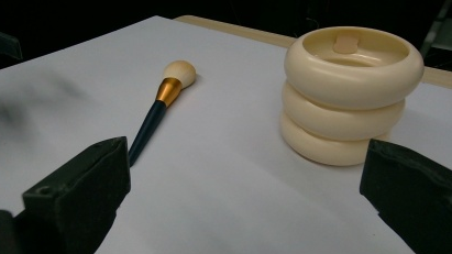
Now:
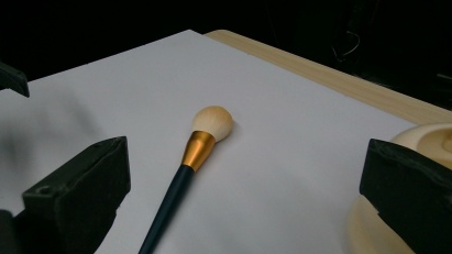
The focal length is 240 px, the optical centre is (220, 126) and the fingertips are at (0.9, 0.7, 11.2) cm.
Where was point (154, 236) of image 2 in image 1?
[137, 146]
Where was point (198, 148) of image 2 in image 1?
[168, 88]
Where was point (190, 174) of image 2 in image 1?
[163, 108]
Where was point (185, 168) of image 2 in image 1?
[158, 103]
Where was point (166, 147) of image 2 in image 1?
[142, 96]
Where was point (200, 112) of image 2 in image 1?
[169, 65]
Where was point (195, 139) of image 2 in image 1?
[165, 83]
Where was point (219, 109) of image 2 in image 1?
[184, 62]
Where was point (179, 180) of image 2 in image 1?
[154, 110]
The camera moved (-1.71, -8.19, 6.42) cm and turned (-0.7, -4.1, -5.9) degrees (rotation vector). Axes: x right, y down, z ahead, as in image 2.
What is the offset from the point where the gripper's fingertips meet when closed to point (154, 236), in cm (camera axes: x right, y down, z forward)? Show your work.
Same point in image 1: (137, 146)
Lens distortion: small
Corrected for the turn = (137, 146) rotated by (0.7, 4.1, 5.9) degrees = (154, 135)
Disparity in y = 135 - 236 = -101 px
Pixels from centre = 135 - 126 = 9 px
Depth = (focal length * move down - pixels from centre * move ahead) / disparity = (240 * (-8.19) - 9 * 6.42) / (-101) = (-1965.6 - 57.78) / (-101) = -2023.38 / (-101) = 20.0 cm
Right of the camera = (x - centre x) * depth / focal length = (154 - 220) * 20.0 / 240 = -5.5 cm
Down from the camera = (y - centre y) * depth / focal length = (236 - 126) * 20.0 / 240 = 9.2 cm
From the fingertips = (right, down, depth) - fingertips = (-5.5, 9.2, 20.0) - (0.9, 0.7, 11.2) = (-6.4, 8.5, 8.8) cm
Is that point where the fingertips would close? no
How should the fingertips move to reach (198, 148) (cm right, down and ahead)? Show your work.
Same point in image 1: (168, 88)
Lens distortion: small
Corrected for the turn = (168, 88) rotated by (0.7, 4.1, 5.9) degrees = (190, 81)
Disparity in y = 81 - 148 = -67 px
Pixels from centre = 81 - 126 = -45 px
Depth = (focal length * move down - pixels from centre * move ahead) / disparity = (240 * (-8.19) - (-45) * 6.42) / (-67) = (-1965.6 - (-288.9)) / (-67) = -1676.7 / (-67) = 25.0 cm
Right of the camera = (x - centre x) * depth / focal length = (198 - 220) * 25.0 / 240 = -2.3 cm
Down from the camera = (y - centre y) * depth / focal length = (148 - 126) * 25.0 / 240 = 2.3 cm
From the fingertips = (right, down, depth) - fingertips = (-2.3, 2.3, 25.0) - (0.9, 0.7, 11.2) = (-3.2, 1.6, 13.8) cm
Is that point where the fingertips would close? no
